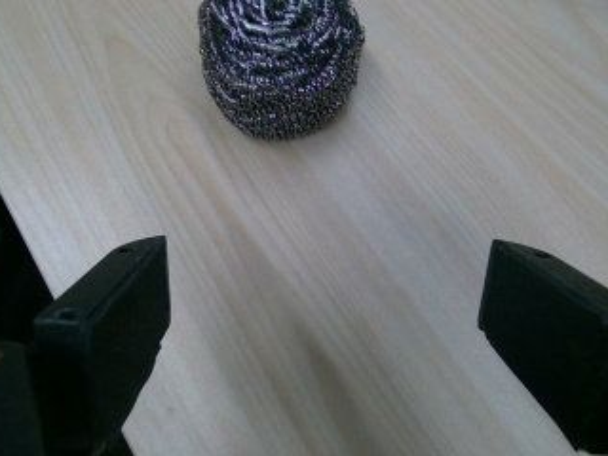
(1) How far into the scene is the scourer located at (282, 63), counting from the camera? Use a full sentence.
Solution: Seen from the camera, the scourer located at (282, 63) lies at a depth of 134 mm.
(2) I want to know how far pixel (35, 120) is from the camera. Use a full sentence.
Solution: Pixel (35, 120) sits 163 mm from the camera.
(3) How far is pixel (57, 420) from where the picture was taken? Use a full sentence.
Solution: In camera coordinates, pixel (57, 420) has a depth of 62 mm.
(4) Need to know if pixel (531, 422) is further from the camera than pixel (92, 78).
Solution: Nope.
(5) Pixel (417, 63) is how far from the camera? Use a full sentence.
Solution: Seen from the camera, pixel (417, 63) lies at a depth of 178 mm.
